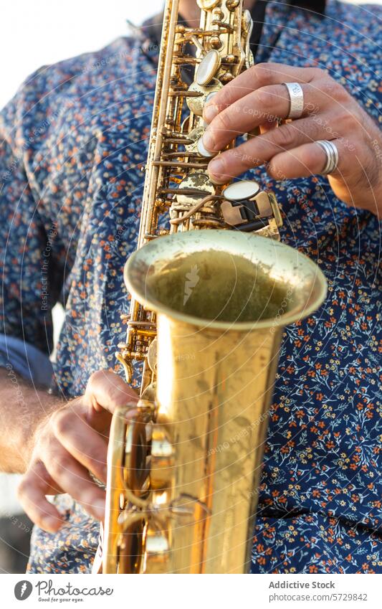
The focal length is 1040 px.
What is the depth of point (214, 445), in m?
0.634
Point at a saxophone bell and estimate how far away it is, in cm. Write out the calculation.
Pixel: (204, 399)
Endpoints: (167, 572), (239, 233)
Size in the image = √((239 - 167)² + (572 - 233)²) = 347 px
Actual size ≈ 21.5 cm
Depth = focal length × actual size / size in the image = 1040 × 21.5 / 347 = 64.4 cm
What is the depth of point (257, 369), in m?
0.632
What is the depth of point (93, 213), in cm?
85.9
